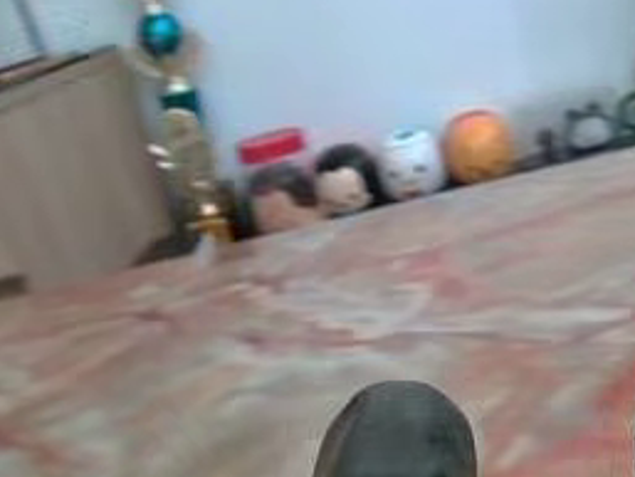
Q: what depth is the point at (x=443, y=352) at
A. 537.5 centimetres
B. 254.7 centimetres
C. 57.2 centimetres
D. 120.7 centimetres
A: C. 57.2 centimetres
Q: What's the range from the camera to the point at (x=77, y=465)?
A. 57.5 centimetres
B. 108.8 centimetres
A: A. 57.5 centimetres
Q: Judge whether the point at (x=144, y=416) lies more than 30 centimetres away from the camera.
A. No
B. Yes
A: B. Yes
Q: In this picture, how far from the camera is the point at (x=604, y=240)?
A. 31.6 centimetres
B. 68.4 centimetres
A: B. 68.4 centimetres
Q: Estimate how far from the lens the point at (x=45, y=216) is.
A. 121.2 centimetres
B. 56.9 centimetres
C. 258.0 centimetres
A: A. 121.2 centimetres
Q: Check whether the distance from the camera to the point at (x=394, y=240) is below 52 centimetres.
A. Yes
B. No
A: B. No
